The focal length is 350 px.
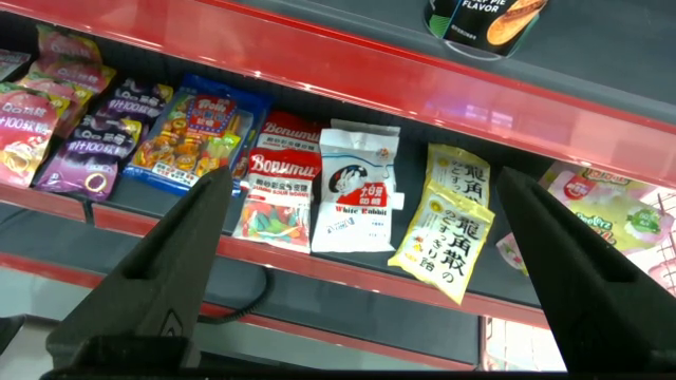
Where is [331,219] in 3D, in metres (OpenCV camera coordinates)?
(-0.010, 0.047, 0.586)

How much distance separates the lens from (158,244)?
0.086 meters

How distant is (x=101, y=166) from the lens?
0.567 meters

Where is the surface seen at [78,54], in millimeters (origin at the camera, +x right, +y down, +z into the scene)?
(-501, -267, 668)

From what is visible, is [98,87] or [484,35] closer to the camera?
[484,35]

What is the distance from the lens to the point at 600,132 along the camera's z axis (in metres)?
0.240

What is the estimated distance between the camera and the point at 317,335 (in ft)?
2.928

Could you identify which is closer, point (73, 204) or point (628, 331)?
point (628, 331)

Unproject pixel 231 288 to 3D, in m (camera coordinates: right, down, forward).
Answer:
(-0.273, 0.253, 0.900)

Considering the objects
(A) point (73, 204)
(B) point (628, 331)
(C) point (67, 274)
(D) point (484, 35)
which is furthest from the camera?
(C) point (67, 274)

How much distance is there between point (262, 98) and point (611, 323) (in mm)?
671

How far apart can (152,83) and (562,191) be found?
0.739 metres

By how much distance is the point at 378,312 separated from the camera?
0.930 m

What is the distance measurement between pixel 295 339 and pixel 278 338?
4.4 centimetres

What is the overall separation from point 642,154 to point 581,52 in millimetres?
85

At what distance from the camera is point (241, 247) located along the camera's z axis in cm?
57.6

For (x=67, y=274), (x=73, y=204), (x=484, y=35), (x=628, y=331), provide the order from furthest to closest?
(x=67, y=274)
(x=73, y=204)
(x=484, y=35)
(x=628, y=331)

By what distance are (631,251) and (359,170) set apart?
43.0 cm

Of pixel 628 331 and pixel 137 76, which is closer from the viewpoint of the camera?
pixel 628 331

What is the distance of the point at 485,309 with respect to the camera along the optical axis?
2.016 feet

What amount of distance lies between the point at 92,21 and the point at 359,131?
46.3 cm

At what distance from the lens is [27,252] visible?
2.870ft

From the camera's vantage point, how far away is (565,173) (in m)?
0.508
